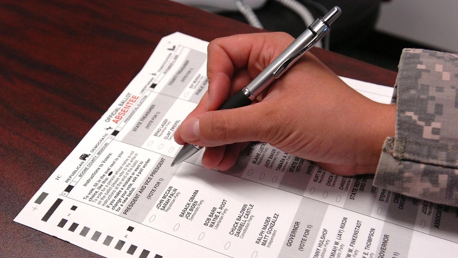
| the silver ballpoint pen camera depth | 304 mm |
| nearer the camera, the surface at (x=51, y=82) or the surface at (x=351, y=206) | the surface at (x=351, y=206) |
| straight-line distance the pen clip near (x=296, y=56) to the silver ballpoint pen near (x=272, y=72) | 17 mm |
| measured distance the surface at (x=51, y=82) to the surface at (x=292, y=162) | 183 mm |
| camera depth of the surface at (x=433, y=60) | 299 mm |
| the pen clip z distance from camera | 302 mm |
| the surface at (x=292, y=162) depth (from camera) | 319 mm |
